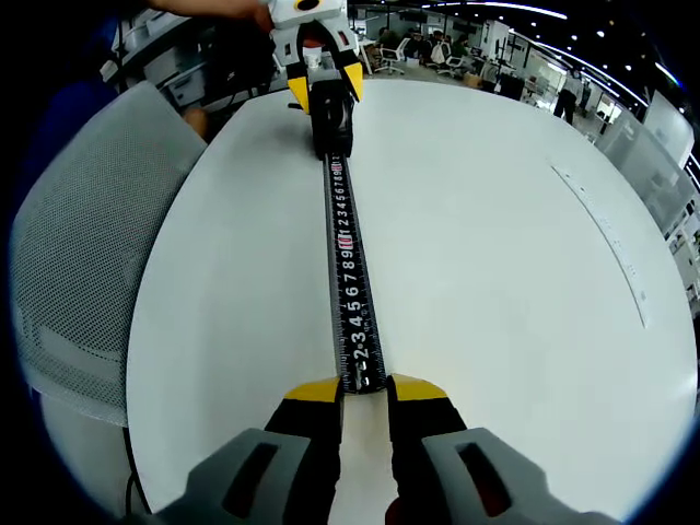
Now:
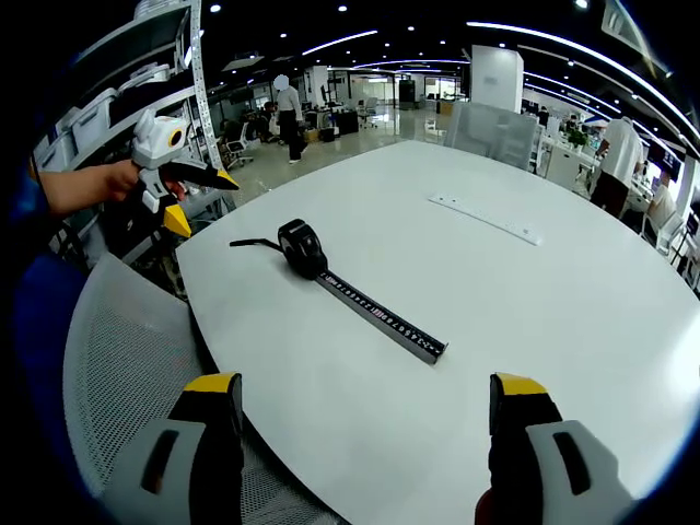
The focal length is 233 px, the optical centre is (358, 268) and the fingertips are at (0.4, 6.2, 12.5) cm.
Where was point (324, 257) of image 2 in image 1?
[350, 136]
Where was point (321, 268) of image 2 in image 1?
[337, 149]
